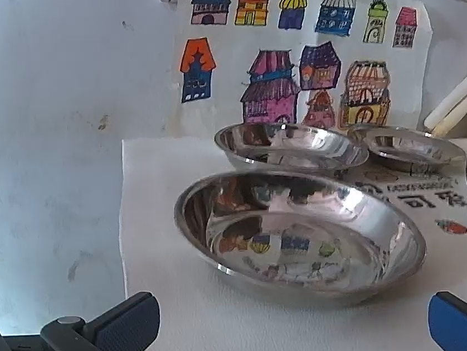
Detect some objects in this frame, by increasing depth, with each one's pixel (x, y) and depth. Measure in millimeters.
deep stainless steel bowl: [287, 238]; 287 mm
deep stainless steel bowl: [292, 147]; 472 mm
deep stainless steel bowl: [413, 152]; 558 mm

